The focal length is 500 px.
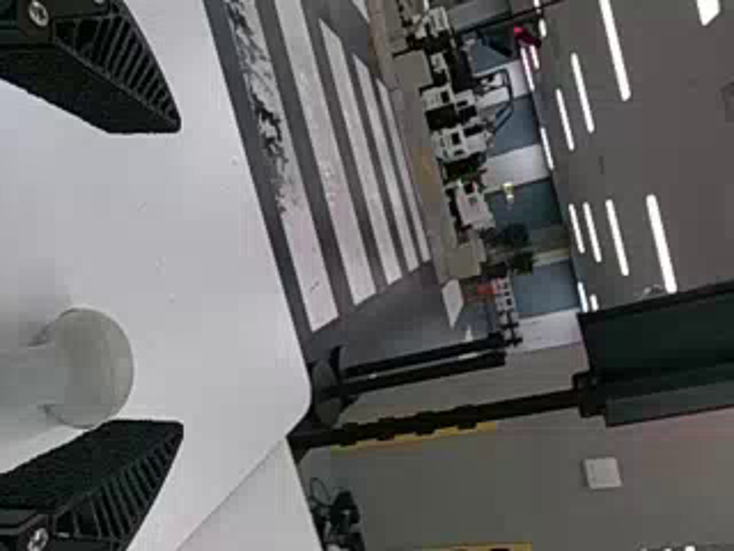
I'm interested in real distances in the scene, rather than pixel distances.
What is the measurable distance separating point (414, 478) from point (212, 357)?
206.0 centimetres

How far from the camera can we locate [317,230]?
9.497 feet

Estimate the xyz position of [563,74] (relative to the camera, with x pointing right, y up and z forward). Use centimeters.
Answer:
(355.7, 364.9, 899.4)

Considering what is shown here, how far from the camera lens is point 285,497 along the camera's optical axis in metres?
0.607

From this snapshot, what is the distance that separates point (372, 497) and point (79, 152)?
7.598 ft

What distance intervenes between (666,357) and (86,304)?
4.635ft

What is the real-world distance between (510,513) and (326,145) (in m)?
2.475

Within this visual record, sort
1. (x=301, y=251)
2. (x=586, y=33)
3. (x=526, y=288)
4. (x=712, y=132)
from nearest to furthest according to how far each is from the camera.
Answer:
1. (x=301, y=251)
2. (x=712, y=132)
3. (x=586, y=33)
4. (x=526, y=288)

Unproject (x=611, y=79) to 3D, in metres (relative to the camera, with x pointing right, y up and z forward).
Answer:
(3.068, 2.468, 6.218)

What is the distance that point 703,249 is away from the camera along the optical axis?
4599 millimetres

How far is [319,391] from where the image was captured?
235.5 centimetres

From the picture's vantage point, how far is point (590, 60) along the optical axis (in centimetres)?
701.4

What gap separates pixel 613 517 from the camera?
2058mm

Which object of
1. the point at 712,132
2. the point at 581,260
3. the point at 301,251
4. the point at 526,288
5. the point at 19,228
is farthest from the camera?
the point at 526,288

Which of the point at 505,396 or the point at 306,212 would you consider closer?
the point at 505,396

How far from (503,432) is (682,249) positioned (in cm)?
406.1

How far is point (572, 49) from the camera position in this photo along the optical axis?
7901 millimetres

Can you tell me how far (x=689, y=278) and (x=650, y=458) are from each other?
3905 millimetres

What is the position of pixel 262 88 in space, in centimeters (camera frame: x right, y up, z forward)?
(-54.8, 98.1, 260.1)

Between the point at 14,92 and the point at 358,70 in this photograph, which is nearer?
the point at 14,92

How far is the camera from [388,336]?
381.0cm

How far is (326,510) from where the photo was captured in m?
2.158

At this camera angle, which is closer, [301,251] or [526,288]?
[301,251]
